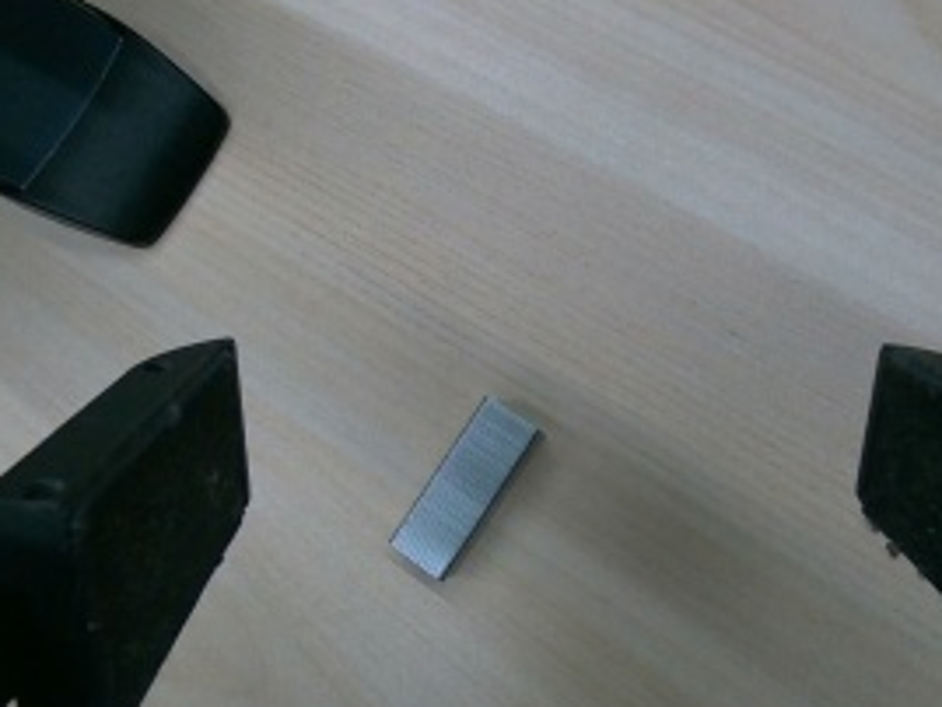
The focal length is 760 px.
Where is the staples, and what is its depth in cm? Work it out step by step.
Location: (471, 491)
Edges: (414, 564), (513, 415)
Apparent size = √((513 − 414)² + (564 − 415)²) = 179 px
Physical size ≈ 3.3 cm
Distance from the camera = focal length × physical size / apparent size = 760 × 3.3 / 179 = 14.0 cm
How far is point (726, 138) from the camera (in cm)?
15.9
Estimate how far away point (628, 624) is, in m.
0.144
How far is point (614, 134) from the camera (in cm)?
16.4
